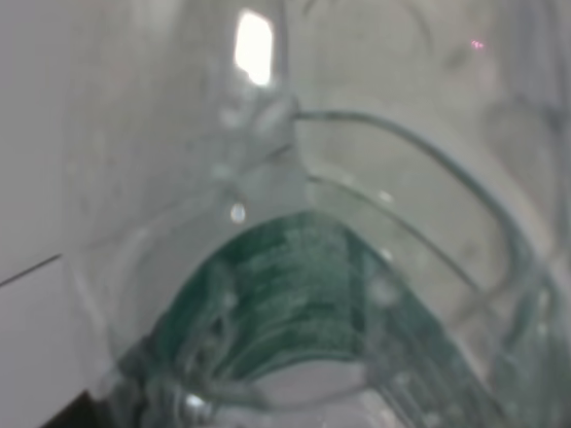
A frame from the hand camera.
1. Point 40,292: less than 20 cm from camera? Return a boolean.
false
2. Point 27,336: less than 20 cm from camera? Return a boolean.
false
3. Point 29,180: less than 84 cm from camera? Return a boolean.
true
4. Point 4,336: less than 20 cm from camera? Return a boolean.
false
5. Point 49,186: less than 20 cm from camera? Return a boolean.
false
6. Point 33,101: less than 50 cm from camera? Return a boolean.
true
